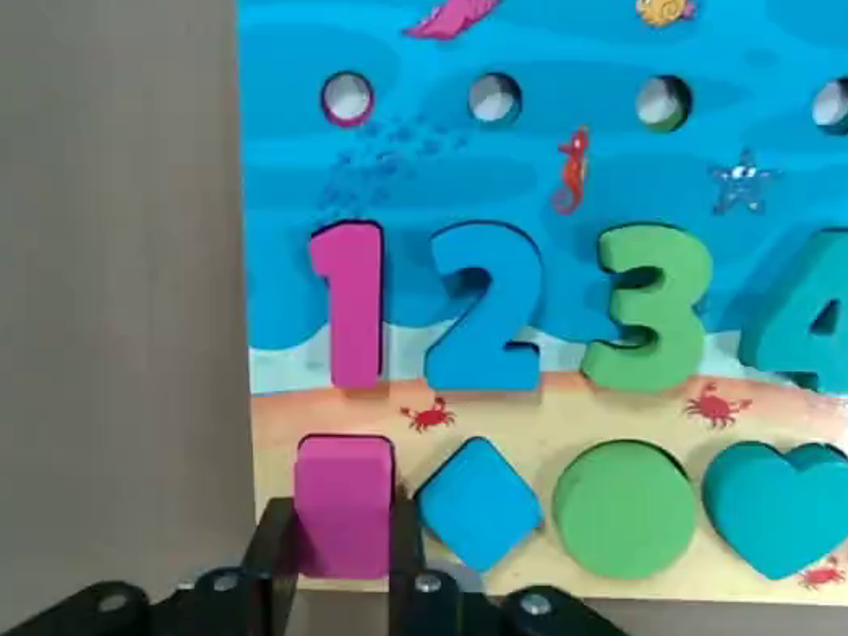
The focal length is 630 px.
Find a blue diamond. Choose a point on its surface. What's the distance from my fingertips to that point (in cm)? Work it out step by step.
Where the fingertips would meet: pixel (345, 532), depth ~ 15.6 cm
Blue diamond: pixel (482, 502), depth ~ 15.5 cm
Ahead = object depth - fingertip depth = 15.5 - 15.6 = -0.1 cm
Right of the fingertips ~ 3.4 cm
Down from the fingertips ~ -0.8 cm
Straight-line distance = sqrt(ahead**2 + right**2 + down**2) = sqrt((-0.1)**2 + 3.4**2 + (-0.8)**2) = 3.5 cm
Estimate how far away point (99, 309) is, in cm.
15.8
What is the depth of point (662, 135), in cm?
14.0
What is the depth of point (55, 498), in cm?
17.0
